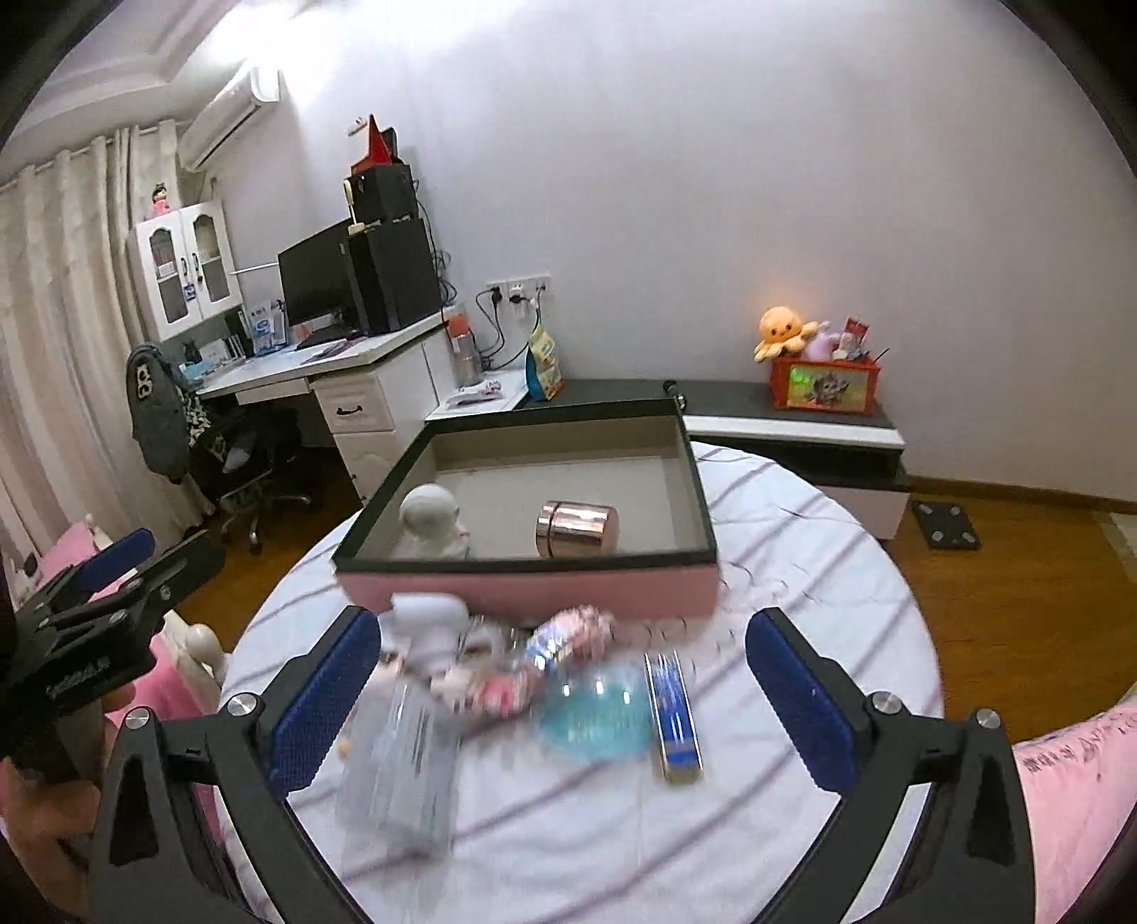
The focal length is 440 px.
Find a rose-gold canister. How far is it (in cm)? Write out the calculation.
Pixel: (570, 531)
Opposite edges: (536, 529), (618, 529)
Size in pixels = 618 − 536 = 82 px
True size ≈ 6.1 cm
Depth = focal length × true size ÷ size in pixels = 440 × 6.1 ÷ 82 = 32.7 cm
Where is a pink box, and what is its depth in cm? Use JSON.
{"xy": [625, 457], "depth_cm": 46.4}
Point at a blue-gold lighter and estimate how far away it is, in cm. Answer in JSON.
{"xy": [681, 758], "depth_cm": 19.0}
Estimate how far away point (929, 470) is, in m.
1.247
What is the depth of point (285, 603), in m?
0.342
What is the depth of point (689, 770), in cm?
19.3
